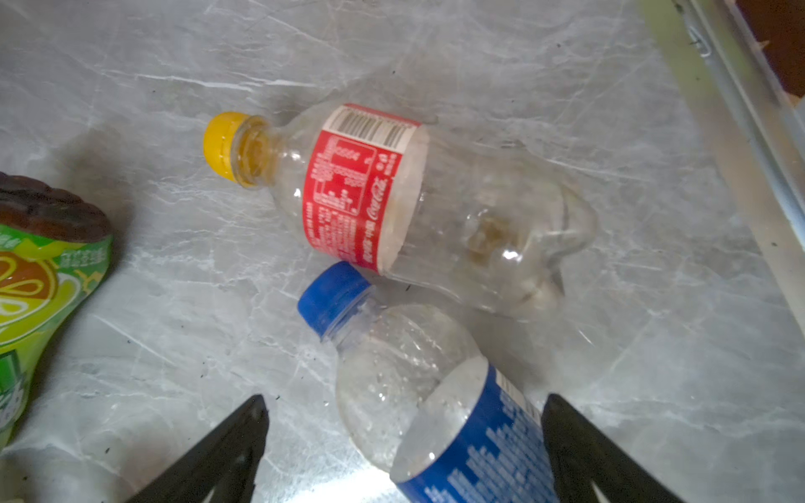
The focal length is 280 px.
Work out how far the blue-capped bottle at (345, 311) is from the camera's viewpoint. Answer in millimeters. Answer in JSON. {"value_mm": 114}
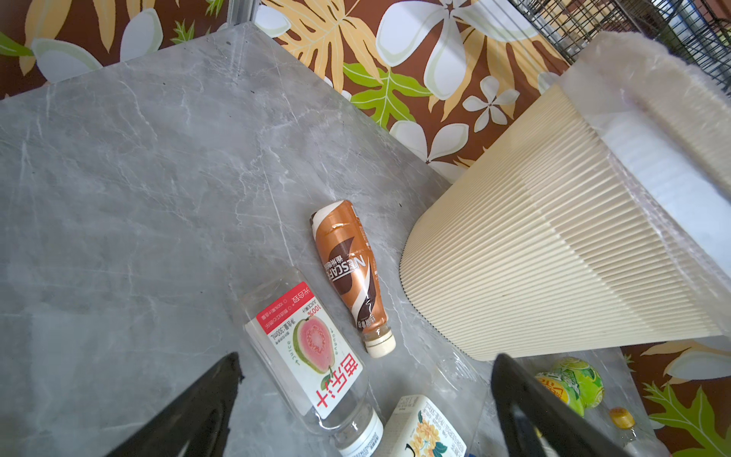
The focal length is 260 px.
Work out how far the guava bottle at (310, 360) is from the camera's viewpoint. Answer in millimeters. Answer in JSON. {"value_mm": 208}
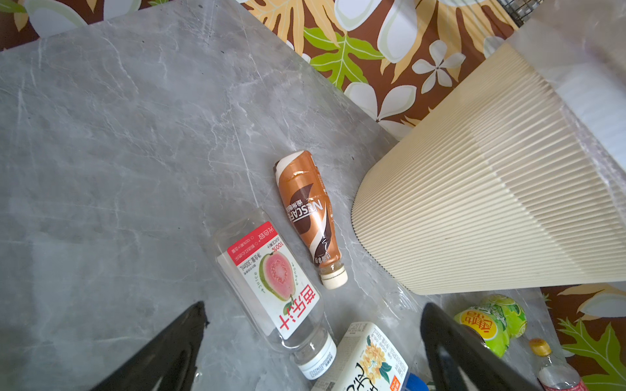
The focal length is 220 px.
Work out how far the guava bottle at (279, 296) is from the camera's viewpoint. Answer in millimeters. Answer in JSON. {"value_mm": 202}
